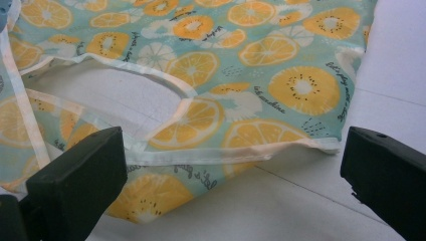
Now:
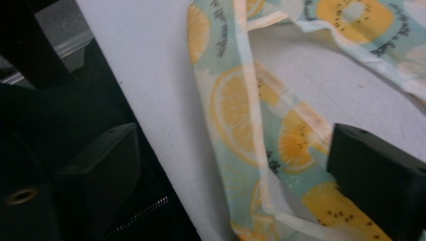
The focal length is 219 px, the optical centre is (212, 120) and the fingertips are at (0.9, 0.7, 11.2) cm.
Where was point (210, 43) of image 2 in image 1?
out of view
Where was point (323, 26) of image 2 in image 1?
[85, 56]
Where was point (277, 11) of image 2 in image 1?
[48, 57]
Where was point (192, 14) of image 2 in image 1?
out of view
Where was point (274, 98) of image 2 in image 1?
[51, 107]
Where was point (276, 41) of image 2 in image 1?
[68, 76]
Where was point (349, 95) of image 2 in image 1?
[112, 89]
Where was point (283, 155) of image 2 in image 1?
[64, 137]
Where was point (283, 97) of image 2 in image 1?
[55, 104]
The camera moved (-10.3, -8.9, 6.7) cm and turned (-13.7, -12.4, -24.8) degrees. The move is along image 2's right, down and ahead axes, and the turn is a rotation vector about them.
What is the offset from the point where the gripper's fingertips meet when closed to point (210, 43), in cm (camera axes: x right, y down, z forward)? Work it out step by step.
Match in image 1: out of view, so can't triangulate
Depth by eye: about 12.2 cm
Right of the camera = (x - centre x) * depth / focal length = (210 - 212) * 12.2 / 219 = -0.1 cm
Down from the camera = (y - centre y) * depth / focal length = (43 - 120) * 12.2 / 219 = -4.3 cm
From the fingertips = (right, down, depth) - fingertips = (-0.1, -4.3, 12.2) - (0.9, 0.7, 11.2) = (-1.0, -5.0, 1.0) cm
If I closed now, would that point be between the fingertips? no
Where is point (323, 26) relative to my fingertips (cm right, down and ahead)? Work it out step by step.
Match in image 1: (85, 56)
Lens distortion: small
With the camera's turn undone = (85, 56) rotated by (13.7, 12.4, 24.8) degrees = (179, -38)
Disparity in x = 179 - 323 = -144 px
Pixels from centre = 179 - 212 = -33 px
Depth = (focal length * move right - pixels from centre * move ahead) / disparity = (219 * (-10.3) - (-33) * 6.7) / (-144) = (-2255.7 - (-221.1)) / (-144) = -2034.6 / (-144) = 14.1 cm
Right of the camera = (x - centre x) * depth / focal length = (323 - 212) * 14.1 / 219 = 7.1 cm
Down from the camera = (y - centre y) * depth / focal length = (26 - 120) * 14.1 / 219 = -6.1 cm
From the fingertips = (right, down, depth) - fingertips = (7.1, -6.1, 14.1) - (0.9, 0.7, 11.2) = (6.2, -6.8, 2.9) cm
If I closed now, would that point be between the fingertips? no
